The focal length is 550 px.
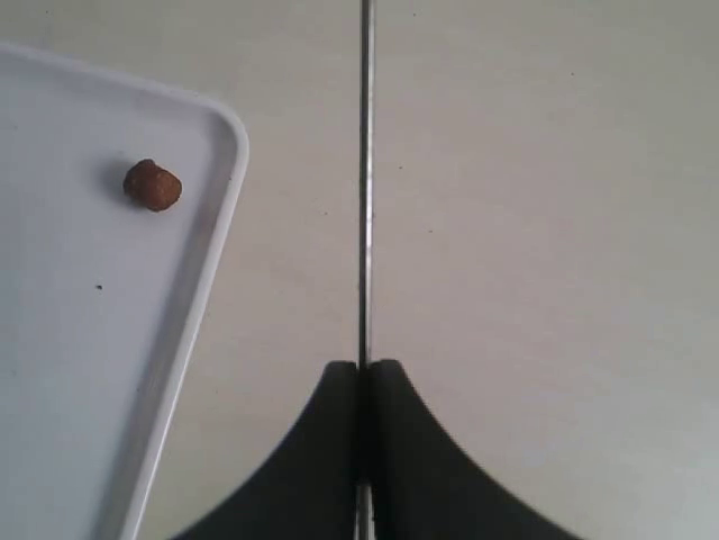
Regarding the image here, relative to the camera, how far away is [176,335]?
26.4cm

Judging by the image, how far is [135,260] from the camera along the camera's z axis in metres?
0.270

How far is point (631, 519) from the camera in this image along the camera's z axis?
281 millimetres

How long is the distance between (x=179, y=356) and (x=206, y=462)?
0.163ft

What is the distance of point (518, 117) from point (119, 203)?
0.756 ft

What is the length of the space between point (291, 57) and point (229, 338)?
163 millimetres

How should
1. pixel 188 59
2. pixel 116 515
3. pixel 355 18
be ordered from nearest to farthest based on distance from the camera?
pixel 116 515 → pixel 188 59 → pixel 355 18

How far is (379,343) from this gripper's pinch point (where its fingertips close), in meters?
0.163

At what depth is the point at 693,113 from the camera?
363 millimetres

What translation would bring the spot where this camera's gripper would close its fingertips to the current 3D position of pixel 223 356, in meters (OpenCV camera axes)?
(-0.066, 0.018, 0.147)

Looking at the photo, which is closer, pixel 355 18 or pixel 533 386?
pixel 533 386

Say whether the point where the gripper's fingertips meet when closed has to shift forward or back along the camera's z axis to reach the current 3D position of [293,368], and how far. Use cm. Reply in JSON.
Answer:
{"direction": "forward", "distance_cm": 15.1}

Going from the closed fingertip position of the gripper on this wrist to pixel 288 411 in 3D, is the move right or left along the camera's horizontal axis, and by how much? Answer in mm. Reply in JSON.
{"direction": "left", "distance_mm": 35}

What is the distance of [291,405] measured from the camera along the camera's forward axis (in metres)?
0.266

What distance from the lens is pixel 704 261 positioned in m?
0.332

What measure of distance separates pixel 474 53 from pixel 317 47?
0.098 metres

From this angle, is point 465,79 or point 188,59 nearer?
point 188,59

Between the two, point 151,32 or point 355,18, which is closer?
point 151,32

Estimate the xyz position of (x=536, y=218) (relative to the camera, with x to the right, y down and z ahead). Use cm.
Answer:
(10.3, -1.7, 31.9)

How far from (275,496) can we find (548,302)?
0.262 metres

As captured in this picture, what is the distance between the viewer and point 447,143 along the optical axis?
0.322 metres

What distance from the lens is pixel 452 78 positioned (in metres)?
0.336

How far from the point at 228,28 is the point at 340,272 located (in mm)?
156

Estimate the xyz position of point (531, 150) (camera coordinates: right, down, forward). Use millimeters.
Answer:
(104, -59, 332)

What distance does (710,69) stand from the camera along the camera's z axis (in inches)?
14.86

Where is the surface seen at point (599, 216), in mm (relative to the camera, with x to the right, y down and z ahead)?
(142, -19, 327)

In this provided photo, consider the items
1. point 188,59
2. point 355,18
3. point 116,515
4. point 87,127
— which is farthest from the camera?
point 355,18
